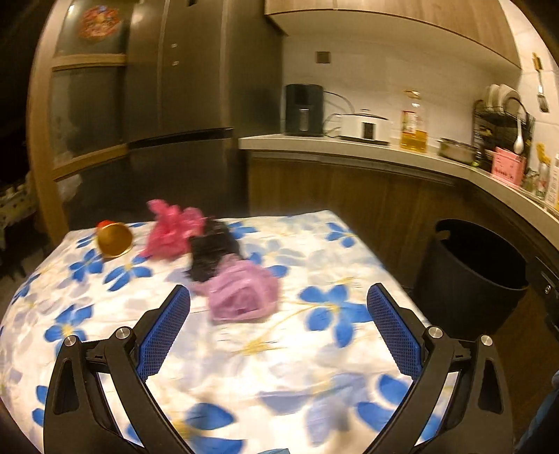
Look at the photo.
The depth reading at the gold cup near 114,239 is 0.324 m.
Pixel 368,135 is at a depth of 0.889 m.
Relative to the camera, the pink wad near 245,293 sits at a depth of 0.221 m.
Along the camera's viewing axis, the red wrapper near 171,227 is 0.306 m out.
